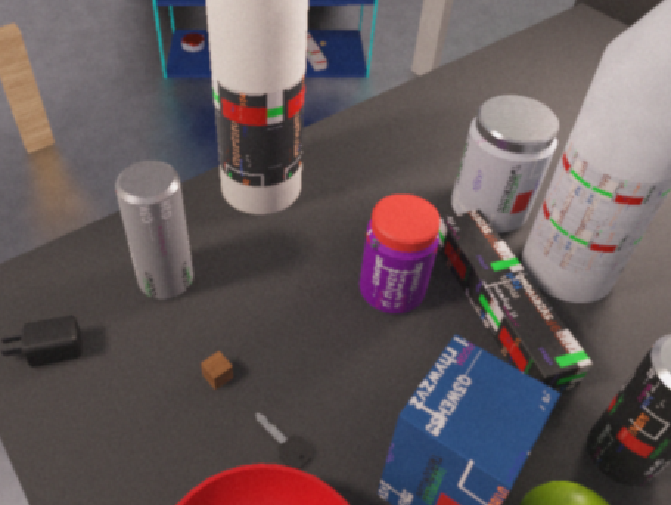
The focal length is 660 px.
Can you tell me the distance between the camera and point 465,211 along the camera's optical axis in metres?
0.70

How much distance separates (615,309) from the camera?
2.138 ft

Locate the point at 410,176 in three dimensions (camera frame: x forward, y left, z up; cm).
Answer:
(75.6, -8.4, 8.7)

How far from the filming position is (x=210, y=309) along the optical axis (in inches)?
24.32

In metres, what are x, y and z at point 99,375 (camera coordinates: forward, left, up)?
(0.564, 0.204, -0.106)

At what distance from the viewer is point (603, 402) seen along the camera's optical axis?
586 mm

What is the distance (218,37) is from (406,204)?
0.709 ft

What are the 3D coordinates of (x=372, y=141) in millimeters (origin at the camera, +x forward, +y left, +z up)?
(793, -44, 134)

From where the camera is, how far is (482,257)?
2.074ft

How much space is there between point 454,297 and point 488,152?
14.0 cm

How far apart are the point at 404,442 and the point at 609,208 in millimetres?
267

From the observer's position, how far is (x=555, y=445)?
0.56m

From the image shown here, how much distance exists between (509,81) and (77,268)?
1.955 feet

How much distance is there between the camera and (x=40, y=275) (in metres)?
0.63

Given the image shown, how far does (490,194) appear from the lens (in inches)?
26.09

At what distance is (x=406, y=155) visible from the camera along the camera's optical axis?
77.9 cm
